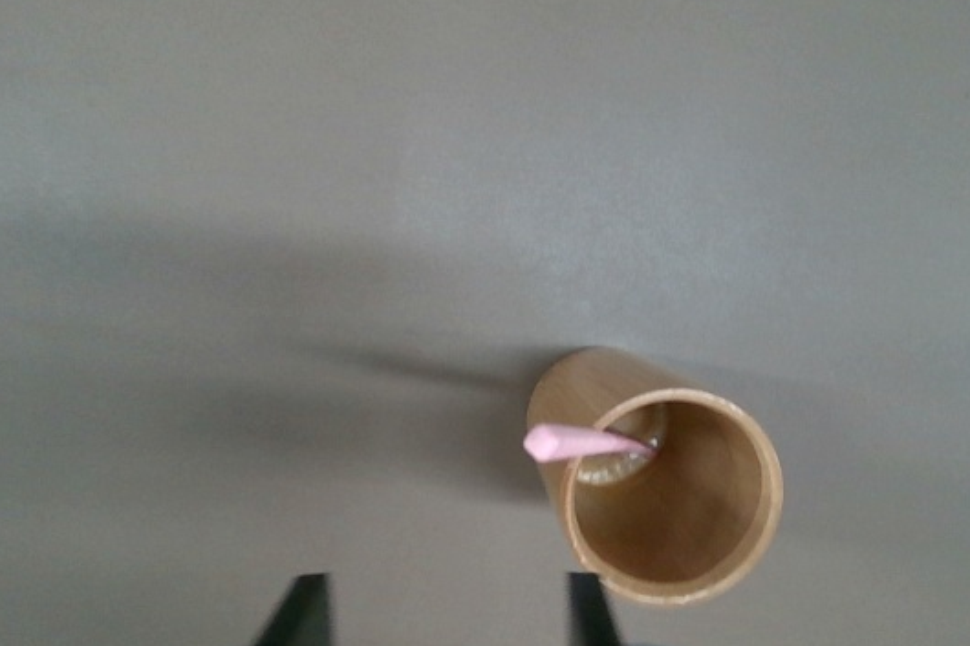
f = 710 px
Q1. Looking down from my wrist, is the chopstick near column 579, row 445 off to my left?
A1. nope

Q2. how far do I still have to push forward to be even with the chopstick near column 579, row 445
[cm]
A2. 9.0

